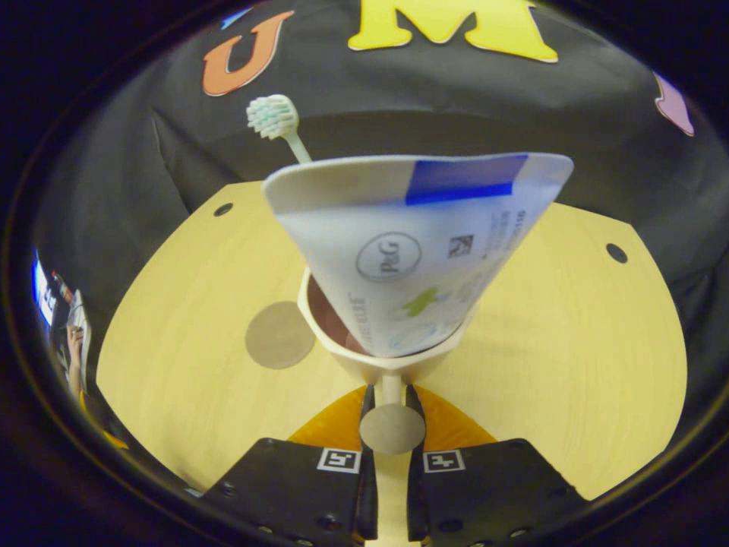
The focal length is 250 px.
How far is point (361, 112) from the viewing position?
0.351 meters

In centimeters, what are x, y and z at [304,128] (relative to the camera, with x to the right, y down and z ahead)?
(-13.2, -33.1, 40.0)

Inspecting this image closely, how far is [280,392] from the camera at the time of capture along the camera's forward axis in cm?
19.5

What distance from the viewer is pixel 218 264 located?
33.4 centimetres

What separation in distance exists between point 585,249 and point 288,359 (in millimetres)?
443

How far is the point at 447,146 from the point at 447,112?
7.8cm

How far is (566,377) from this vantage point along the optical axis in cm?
15.5

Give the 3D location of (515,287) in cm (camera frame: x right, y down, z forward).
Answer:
(17.2, 1.8, 24.0)

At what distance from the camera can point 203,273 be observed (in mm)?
326

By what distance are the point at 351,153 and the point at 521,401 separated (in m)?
0.526

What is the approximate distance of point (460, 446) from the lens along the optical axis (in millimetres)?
63

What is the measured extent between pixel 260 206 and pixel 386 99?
0.325 meters

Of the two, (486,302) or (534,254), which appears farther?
(534,254)

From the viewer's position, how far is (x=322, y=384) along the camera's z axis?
0.647 feet

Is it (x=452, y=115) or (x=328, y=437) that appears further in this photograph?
(x=452, y=115)

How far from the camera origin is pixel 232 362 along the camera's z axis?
220 mm

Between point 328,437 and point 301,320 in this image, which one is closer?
point 328,437

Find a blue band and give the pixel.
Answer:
[465, 179]
